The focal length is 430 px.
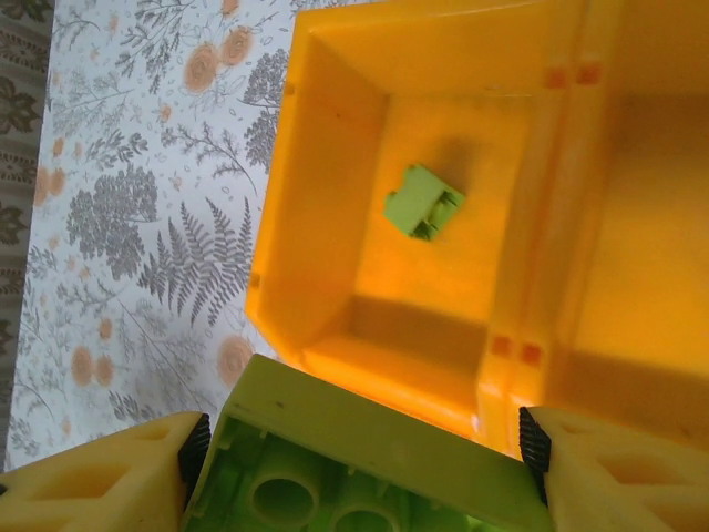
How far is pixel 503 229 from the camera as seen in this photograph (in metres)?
0.217

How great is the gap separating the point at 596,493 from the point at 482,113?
19.9cm

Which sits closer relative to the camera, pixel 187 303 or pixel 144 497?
pixel 144 497

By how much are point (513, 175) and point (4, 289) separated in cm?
61.3

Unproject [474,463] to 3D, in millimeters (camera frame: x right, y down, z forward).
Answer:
(23, 39, 84)

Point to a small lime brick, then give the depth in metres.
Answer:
[423,202], 0.205 metres

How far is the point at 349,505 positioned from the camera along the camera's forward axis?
0.077 meters

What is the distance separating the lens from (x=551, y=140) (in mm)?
137

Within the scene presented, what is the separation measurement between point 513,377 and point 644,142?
126 mm

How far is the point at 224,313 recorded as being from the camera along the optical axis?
1.055ft

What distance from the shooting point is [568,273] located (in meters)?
0.132

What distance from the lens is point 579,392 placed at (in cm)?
19.5

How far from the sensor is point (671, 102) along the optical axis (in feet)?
0.593

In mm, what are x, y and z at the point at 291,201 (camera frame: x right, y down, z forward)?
(-30, -29, 197)

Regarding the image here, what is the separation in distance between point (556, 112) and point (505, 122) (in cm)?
8.6

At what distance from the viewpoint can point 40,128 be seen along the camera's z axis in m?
0.550

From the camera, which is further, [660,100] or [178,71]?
[178,71]

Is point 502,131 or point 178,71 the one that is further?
point 178,71
